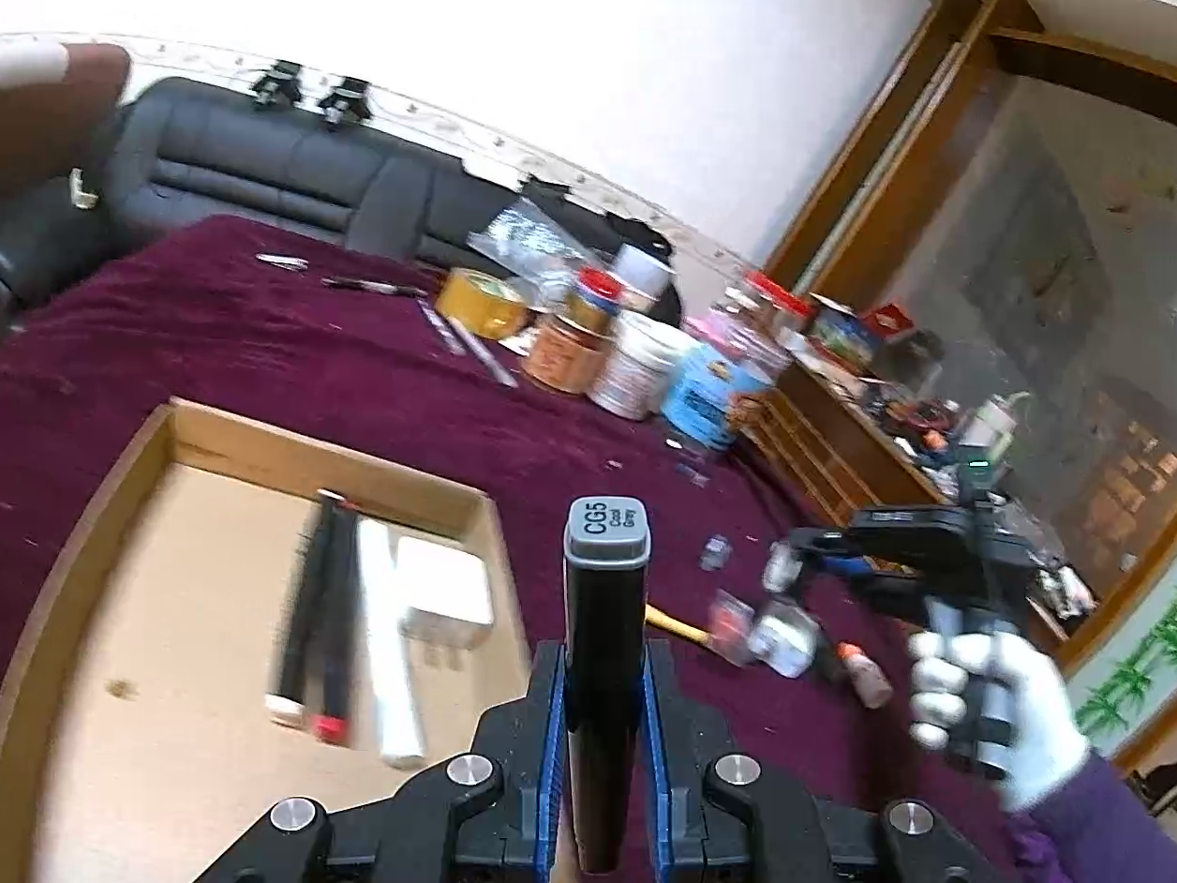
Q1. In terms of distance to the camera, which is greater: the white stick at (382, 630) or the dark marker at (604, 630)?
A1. white stick

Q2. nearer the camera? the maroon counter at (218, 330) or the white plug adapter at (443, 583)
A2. white plug adapter

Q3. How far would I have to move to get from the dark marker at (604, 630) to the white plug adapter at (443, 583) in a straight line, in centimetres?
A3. 20.3

